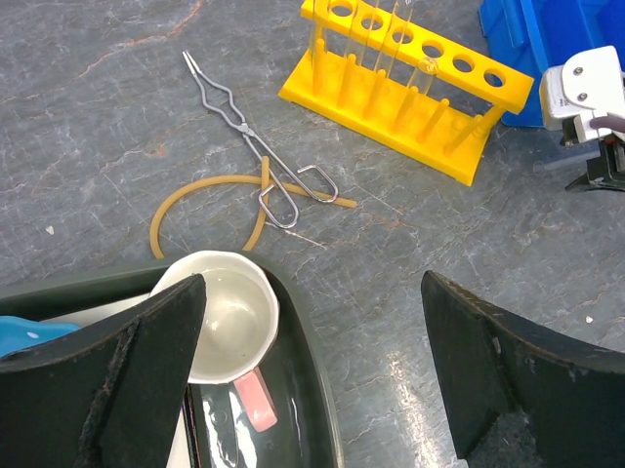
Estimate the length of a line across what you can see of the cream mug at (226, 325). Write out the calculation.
Actual span ≈ 12.0 cm
Edge pixels: (195, 253), (271, 427)
Apparent span = √((271 - 195)² + (427 - 253)²) = 190 px
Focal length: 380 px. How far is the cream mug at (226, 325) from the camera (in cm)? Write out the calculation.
Distance = focal length · actual span / apparent span = 380 · 12.0 / 190 = 24.0 cm
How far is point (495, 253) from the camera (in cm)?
39.7
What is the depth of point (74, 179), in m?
0.378
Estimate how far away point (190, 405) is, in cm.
31.0
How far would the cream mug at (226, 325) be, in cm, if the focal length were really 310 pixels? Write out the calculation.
Distance = focal length · actual span / apparent span = 310 · 12.0 / 190 = 19.6 cm
